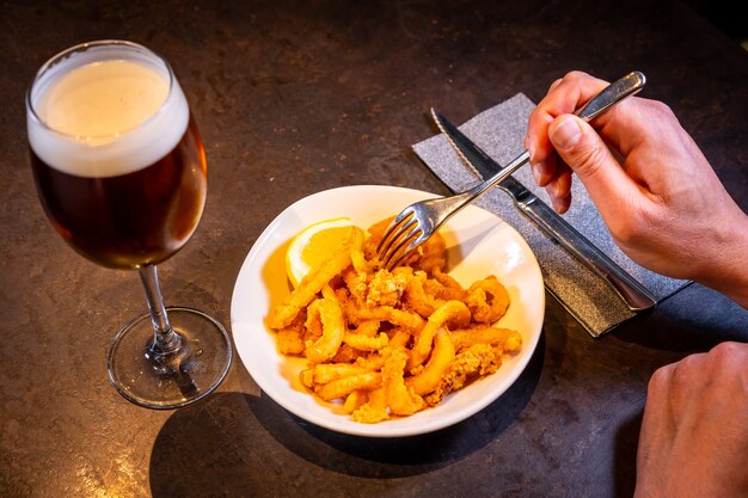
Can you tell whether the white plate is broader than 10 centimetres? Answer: Yes.
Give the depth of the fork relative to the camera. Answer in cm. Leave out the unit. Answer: 69.7
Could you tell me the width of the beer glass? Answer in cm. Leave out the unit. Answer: 7.9
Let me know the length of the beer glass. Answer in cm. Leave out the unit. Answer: 18.4
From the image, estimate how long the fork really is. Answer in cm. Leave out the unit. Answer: 18.8
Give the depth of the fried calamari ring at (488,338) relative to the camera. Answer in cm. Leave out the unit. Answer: 64.2
